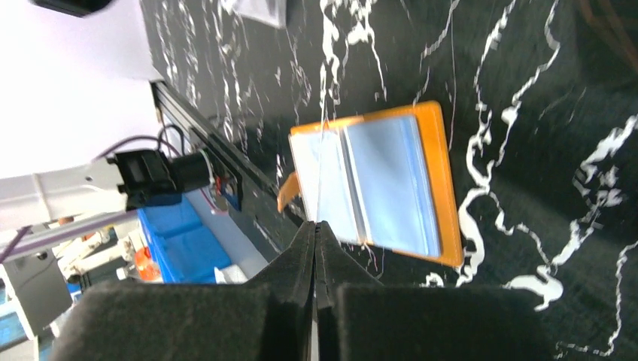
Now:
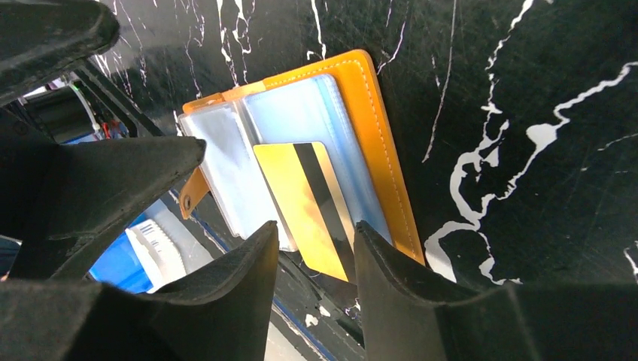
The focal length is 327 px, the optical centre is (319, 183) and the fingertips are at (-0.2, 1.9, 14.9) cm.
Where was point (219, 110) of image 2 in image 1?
[323, 132]
